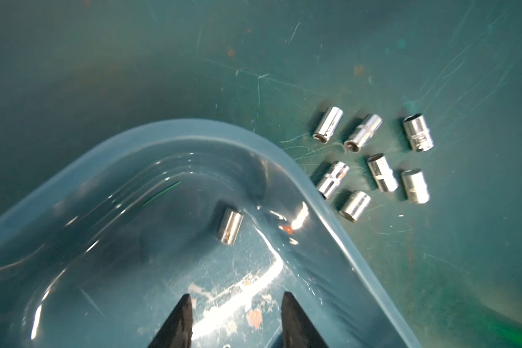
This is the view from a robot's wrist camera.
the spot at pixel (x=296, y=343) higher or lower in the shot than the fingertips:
lower
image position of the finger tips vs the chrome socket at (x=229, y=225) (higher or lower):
lower
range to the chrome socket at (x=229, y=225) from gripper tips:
0.036 m
